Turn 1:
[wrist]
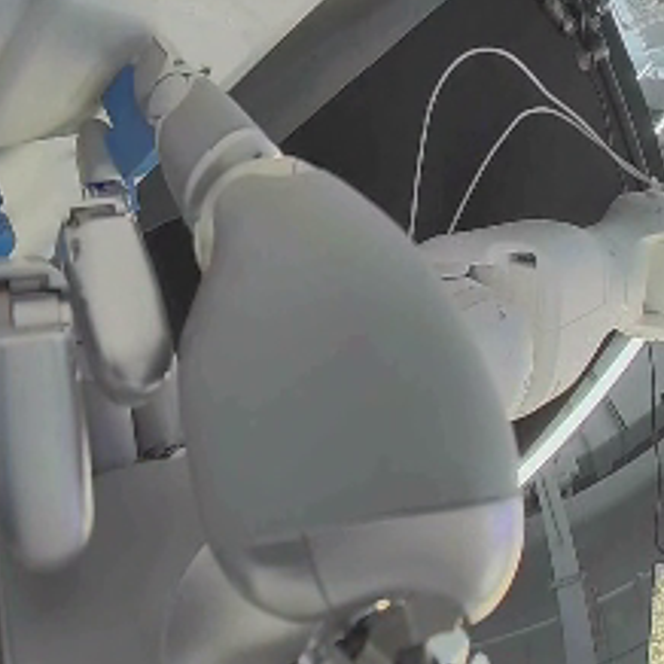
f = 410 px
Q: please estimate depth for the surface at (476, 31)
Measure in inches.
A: 23.1 inches.
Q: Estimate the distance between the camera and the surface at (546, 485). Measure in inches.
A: 107.4 inches.
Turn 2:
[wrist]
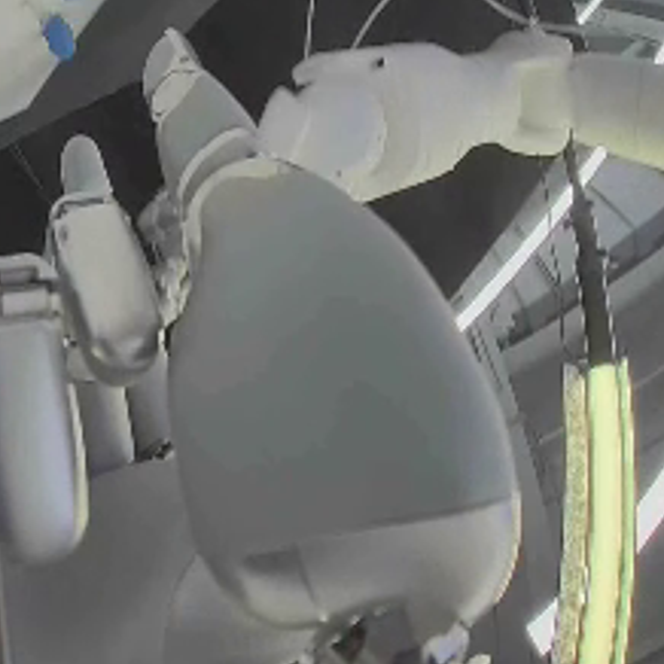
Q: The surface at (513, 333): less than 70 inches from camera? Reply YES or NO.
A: NO.
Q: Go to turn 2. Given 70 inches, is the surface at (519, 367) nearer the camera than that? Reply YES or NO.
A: NO.
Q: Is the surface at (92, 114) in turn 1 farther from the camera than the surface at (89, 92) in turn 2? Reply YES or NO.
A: NO.
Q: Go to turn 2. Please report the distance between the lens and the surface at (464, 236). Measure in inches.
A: 52.1 inches.
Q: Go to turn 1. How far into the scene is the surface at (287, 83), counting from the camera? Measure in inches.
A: 12.6 inches.
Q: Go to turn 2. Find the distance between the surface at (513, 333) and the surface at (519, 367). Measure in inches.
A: 11.9 inches.
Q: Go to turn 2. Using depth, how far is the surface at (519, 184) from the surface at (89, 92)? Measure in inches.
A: 51.3 inches.
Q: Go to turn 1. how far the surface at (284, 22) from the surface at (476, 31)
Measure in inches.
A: 21.3 inches.
